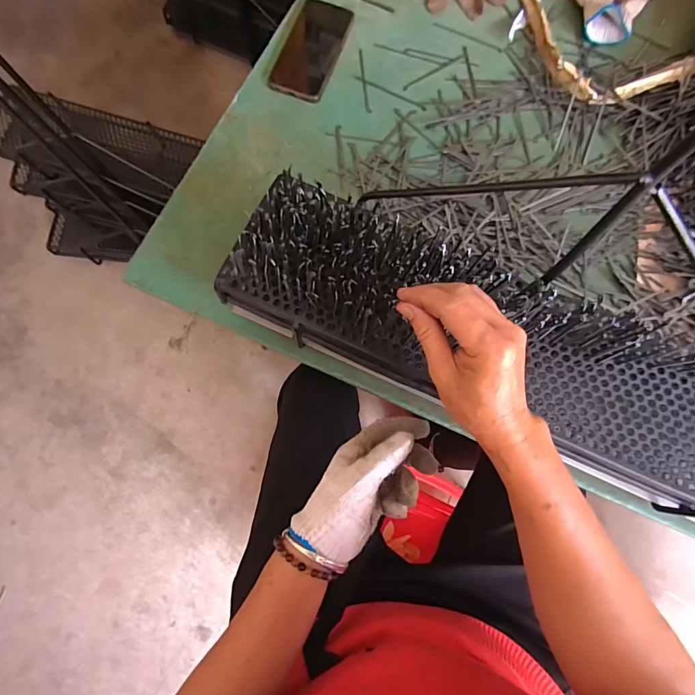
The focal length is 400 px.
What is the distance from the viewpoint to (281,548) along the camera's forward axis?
319 millimetres

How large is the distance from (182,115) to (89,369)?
85.0cm

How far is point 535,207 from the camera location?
20.57 inches

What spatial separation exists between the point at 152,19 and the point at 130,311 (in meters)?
1.109

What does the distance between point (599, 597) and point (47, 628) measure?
1249 millimetres

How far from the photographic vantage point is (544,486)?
26.9 centimetres

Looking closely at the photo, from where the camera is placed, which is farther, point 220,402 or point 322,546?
point 220,402

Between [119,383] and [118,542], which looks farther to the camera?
[119,383]

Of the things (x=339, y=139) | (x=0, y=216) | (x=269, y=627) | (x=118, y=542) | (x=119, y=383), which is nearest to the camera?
(x=269, y=627)

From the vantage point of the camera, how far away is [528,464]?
10.70 inches

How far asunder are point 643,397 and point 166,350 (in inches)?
41.73

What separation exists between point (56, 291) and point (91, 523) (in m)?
0.638

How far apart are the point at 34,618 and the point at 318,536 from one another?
1098 mm

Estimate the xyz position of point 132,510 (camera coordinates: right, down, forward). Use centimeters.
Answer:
(-54.4, 41.5, 100.6)

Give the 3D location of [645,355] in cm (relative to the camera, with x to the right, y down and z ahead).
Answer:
(29.7, 0.9, 39.3)

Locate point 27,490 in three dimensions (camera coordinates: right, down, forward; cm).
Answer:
(-81.7, 36.7, 102.0)

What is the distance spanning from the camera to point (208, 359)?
3.585ft

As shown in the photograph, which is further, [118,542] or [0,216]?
[0,216]

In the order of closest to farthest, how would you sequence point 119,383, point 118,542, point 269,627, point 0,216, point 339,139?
point 269,627, point 339,139, point 118,542, point 119,383, point 0,216

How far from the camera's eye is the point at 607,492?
1.441 ft

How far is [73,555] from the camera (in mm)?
1001

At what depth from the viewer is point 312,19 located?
0.597 metres

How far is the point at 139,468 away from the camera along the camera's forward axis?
102.5 cm
